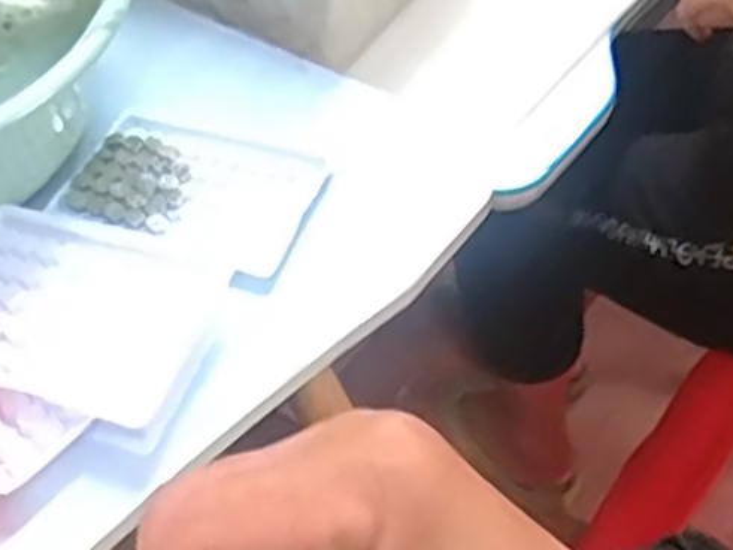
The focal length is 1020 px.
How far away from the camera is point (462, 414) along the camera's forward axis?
1.258 m

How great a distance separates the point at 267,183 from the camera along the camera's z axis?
21.01 inches

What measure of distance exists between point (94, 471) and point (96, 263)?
104 millimetres

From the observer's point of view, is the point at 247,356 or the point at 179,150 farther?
the point at 179,150

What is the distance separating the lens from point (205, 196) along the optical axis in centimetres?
53.2

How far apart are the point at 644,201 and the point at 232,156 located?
1.349 ft

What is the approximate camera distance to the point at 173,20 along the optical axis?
62.8 centimetres

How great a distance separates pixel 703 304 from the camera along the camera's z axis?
785 mm

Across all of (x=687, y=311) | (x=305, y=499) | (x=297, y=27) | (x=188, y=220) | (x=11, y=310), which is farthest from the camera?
(x=687, y=311)

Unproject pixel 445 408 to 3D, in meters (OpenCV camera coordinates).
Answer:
(0.101, 0.170, 1.298)

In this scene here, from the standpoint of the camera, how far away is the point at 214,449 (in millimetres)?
449

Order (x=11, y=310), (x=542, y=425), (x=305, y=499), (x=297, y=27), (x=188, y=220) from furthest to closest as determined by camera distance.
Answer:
(x=542, y=425)
(x=297, y=27)
(x=188, y=220)
(x=11, y=310)
(x=305, y=499)

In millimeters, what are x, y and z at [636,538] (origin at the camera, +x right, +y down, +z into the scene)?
(261, 254, 985)

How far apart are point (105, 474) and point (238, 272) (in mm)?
116

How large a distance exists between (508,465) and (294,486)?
1.091m

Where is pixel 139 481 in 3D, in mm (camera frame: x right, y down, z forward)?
(-96, 88, 429)

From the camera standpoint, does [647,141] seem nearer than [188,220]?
No

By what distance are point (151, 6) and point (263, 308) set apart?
0.243 m

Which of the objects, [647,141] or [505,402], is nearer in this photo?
[647,141]

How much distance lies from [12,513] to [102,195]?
182 mm

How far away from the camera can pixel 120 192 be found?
1.754 ft

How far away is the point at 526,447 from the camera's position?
48.94 inches

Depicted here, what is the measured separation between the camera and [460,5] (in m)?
0.824
